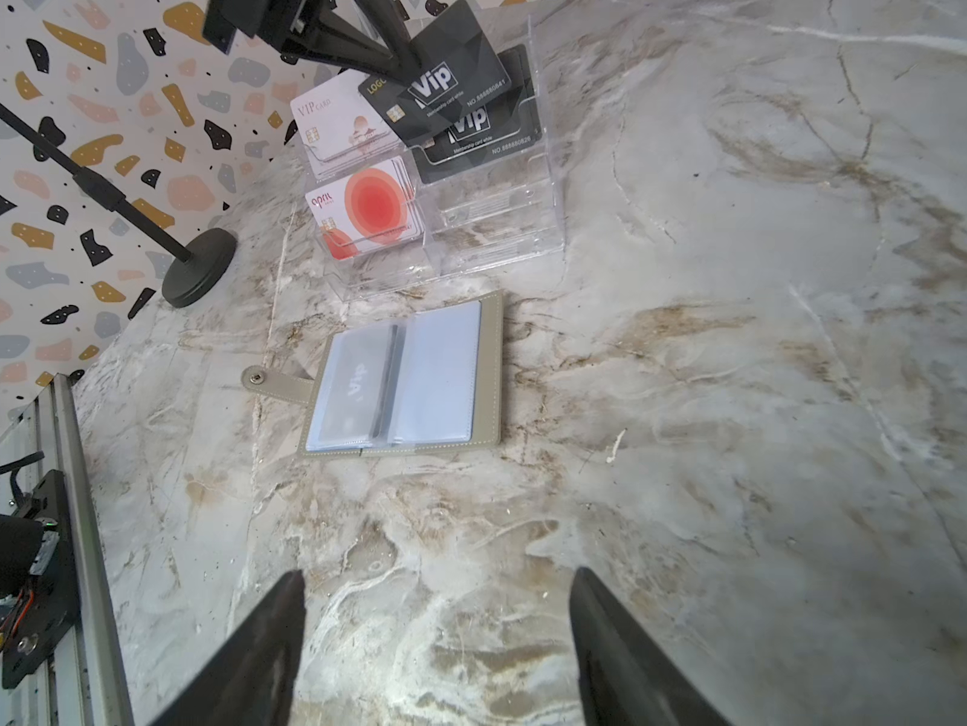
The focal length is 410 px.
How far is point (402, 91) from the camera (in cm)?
25.6
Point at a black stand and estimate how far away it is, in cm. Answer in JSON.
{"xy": [197, 268], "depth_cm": 50.9}
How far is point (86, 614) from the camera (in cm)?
32.8
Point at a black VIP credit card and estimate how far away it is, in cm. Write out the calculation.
Location: (463, 79)
Endpoints: (388, 124), (488, 40)
Size in the image = sqrt((488 - 388)^2 + (124 - 40)^2) = 131 px
Actual size: about 8.1 cm
Distance from the camera = focal length * actual size / size in the image = 410 * 8.1 / 131 = 25.4 cm
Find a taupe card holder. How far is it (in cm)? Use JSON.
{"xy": [274, 384], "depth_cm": 35.6}
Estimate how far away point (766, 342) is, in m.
0.201
